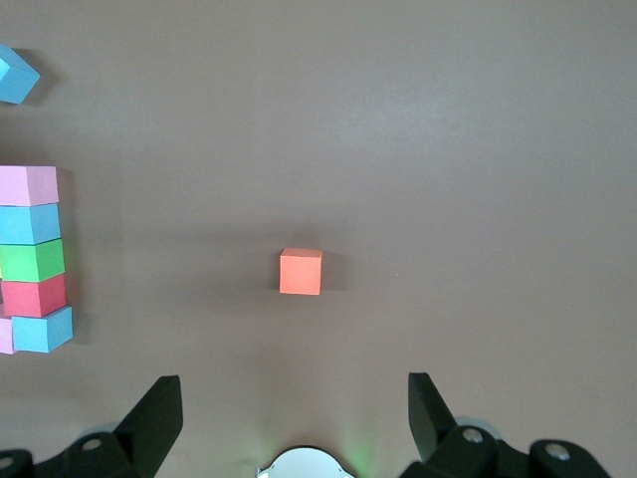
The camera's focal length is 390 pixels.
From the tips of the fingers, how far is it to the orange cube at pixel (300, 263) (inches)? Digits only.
16.8
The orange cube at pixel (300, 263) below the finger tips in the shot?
no
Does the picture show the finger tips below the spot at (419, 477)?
no
